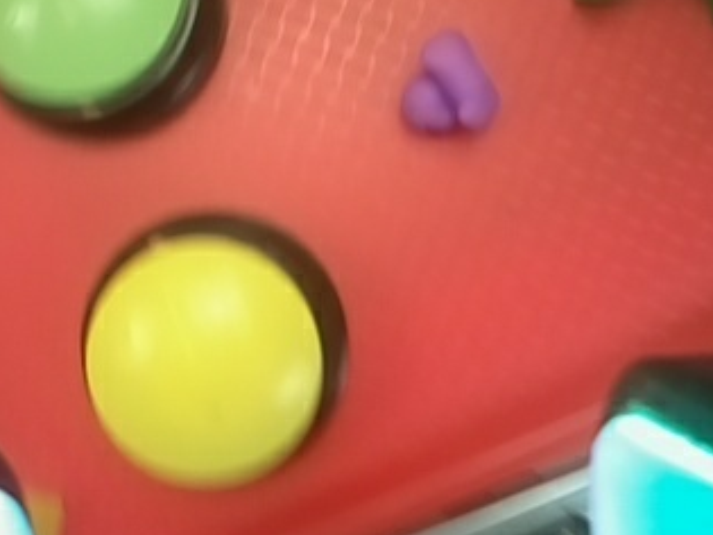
| straight-line distance point (32, 307) to point (639, 44) (centimetres) | 23 |
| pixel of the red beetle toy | not in view |
| small lumpy purple toy in view | true |
